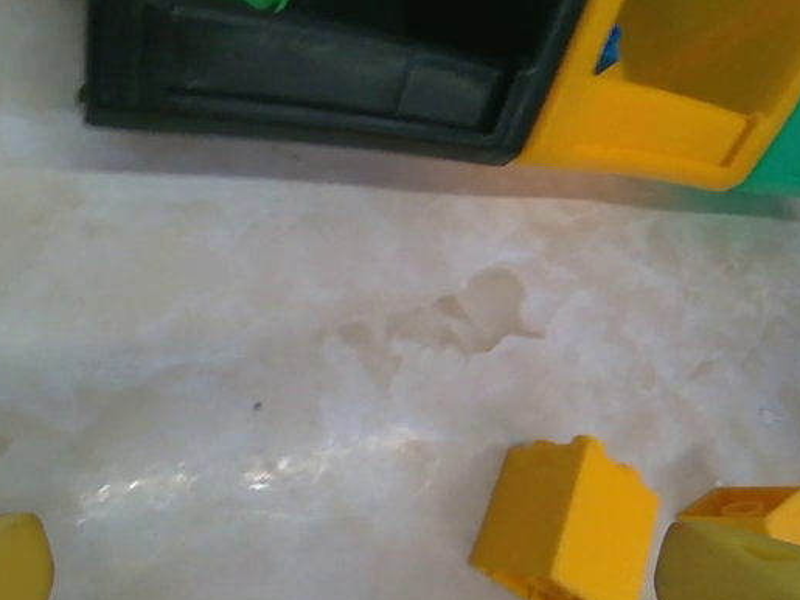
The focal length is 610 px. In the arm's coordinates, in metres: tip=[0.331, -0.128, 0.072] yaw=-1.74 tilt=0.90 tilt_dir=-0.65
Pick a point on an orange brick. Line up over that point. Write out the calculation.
Orange brick: pixel (569, 532)
Where the gripper would land: (224, 540)
Offset right in the image ≈ 0.080 m
Offset up in the image ≈ 0.002 m
Image right, in the arm's axes = (cos(yaw), sin(yaw)) = (cos(-1.74), sin(-1.74)) = (-0.168, -0.986)
Image up, in the arm's axes = (-sin(yaw), cos(yaw)) = (0.986, -0.168)
Move = offset right × image right + offset up × image up = 0.080 × (-0.168, -0.986) + 0.002 × (0.986, -0.168) = (-0.011, -0.079) m
Target = tip + move = (0.331, -0.128) + (-0.011, -0.079) = (0.320, -0.207) m
Distance to move = √((-0.011)² + (-0.079)²) = 0.080 m
Lined up before moving (within 0.02 m)? 0.080 ≥ 0.02, so no
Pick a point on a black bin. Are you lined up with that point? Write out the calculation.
Black bin: pixel (313, 81)
Where the gripper would land: (224, 540)
Offset right in the image ≈ 0.001 m
Offset up in the image ≈ 0.103 m
Image right, in the arm's axes = (cos(yaw), sin(yaw)) = (cos(-1.74), sin(-1.74)) = (-0.168, -0.986)
Image up, in the arm's axes = (-sin(yaw), cos(yaw)) = (0.986, -0.168)
Move = offset right × image right + offset up × image up = 0.001 × (-0.168, -0.986) + 0.103 × (0.986, -0.168) = (0.101, -0.018) m
Target = tip + move = (0.331, -0.128) + (0.101, -0.018) = (0.432, -0.146) m
Distance to move = √(0.101² + (-0.018)²) = 0.103 m
Lined up (within 0.02 m)? 0.103 ≥ 0.02, so no
